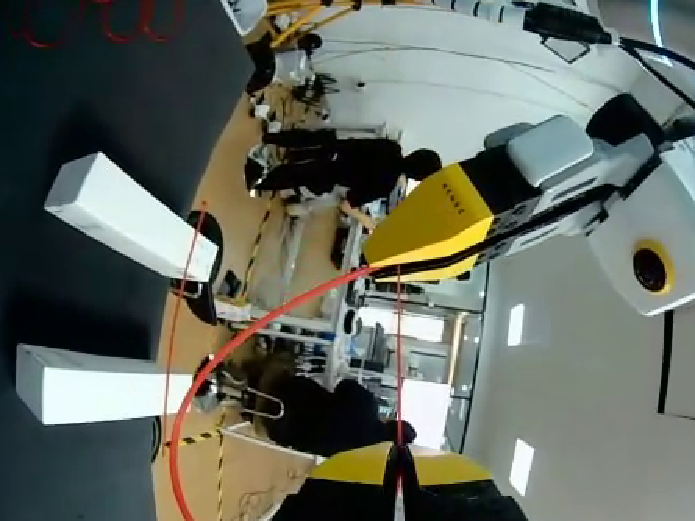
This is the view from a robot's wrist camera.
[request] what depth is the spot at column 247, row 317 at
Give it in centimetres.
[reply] 174.2
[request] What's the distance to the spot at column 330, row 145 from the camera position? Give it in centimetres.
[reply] 181.1
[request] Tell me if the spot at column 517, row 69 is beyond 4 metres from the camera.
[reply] no
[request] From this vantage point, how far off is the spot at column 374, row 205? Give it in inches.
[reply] 89.5
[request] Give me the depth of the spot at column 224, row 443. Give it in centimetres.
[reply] 194.9
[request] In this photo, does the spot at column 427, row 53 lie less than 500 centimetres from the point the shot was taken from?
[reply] yes
